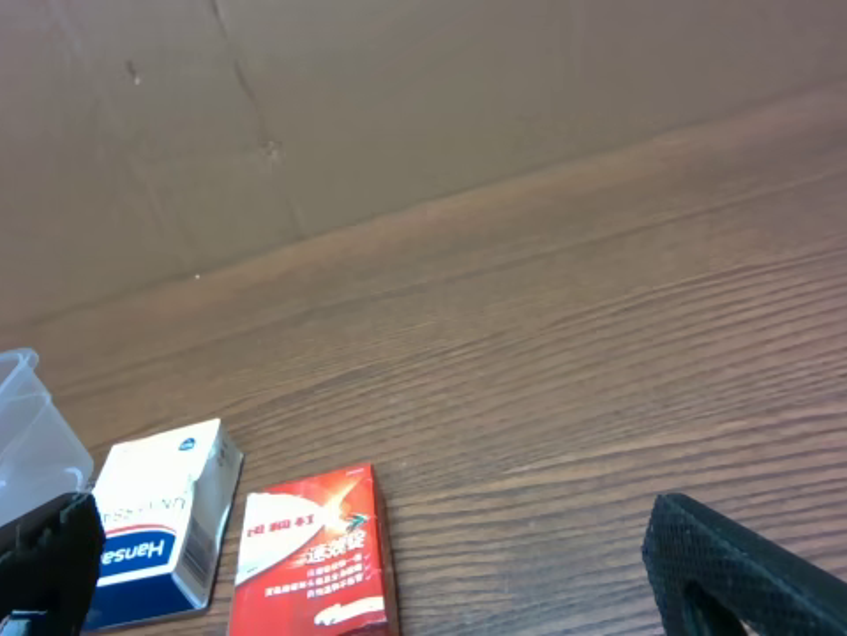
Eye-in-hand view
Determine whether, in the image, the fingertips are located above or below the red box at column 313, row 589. above
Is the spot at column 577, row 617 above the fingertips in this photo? no
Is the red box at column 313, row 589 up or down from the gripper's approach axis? down
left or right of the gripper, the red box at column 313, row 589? left
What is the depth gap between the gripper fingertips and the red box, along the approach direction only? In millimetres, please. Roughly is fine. 106 mm
